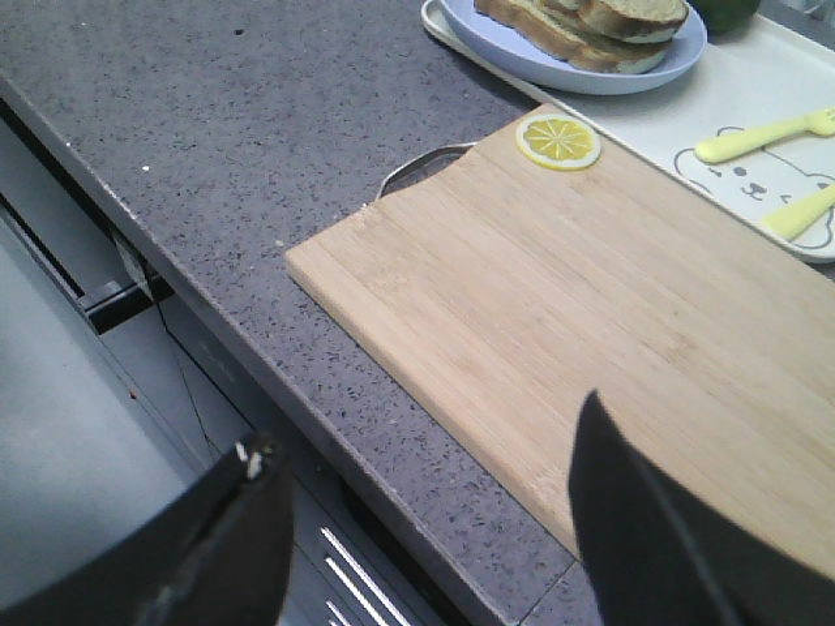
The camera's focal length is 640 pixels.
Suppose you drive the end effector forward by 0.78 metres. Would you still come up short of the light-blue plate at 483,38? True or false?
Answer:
False.
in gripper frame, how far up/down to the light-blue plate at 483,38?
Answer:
0.083 metres up.
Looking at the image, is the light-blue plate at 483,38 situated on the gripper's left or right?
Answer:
right
